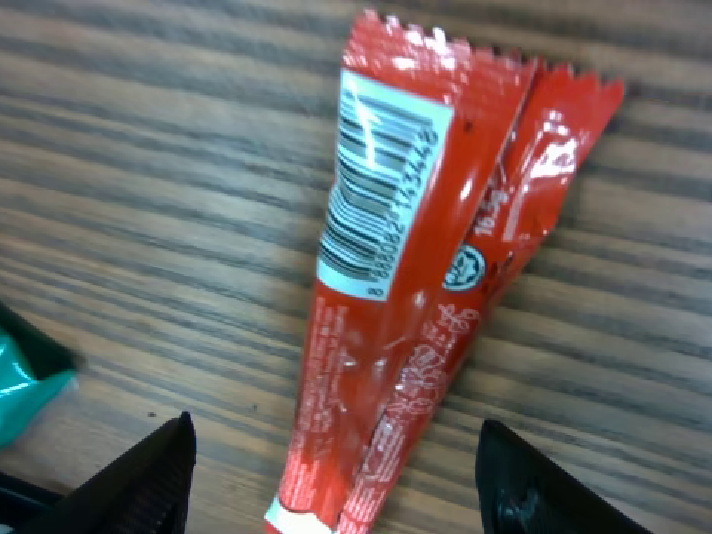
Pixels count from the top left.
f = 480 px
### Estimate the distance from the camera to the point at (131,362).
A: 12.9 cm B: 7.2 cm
A

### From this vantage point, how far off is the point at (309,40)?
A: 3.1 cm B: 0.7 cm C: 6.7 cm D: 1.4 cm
C

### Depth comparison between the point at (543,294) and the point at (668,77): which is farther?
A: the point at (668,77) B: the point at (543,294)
B

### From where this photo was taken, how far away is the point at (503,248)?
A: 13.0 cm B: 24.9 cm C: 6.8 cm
C

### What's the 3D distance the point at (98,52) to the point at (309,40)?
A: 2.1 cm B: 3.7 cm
B

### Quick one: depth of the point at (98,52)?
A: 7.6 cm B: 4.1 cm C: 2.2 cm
A

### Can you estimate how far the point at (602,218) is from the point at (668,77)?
2.0 cm

